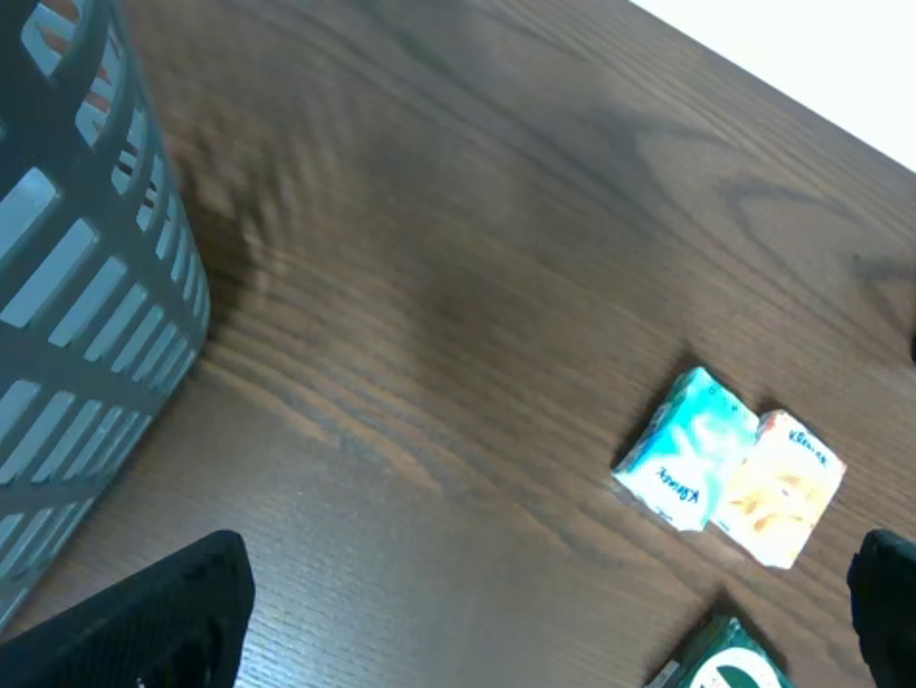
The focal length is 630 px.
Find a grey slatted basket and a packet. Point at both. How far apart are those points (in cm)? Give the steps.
Grey slatted basket: at (66, 271), depth ≈ 18.4 cm
Packet: at (698, 441), depth ≈ 33.3 cm
Gap across the image ≈ 23.5 cm
Depth gap = 33.3 − 18.4 = 14.9 cm
Total distance = √(gap across the image² + depth gap²) = √(23.5² + 14.9²) = 27.8 cm
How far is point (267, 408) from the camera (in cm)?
31.3
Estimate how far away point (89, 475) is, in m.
0.262
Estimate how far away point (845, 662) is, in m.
0.360
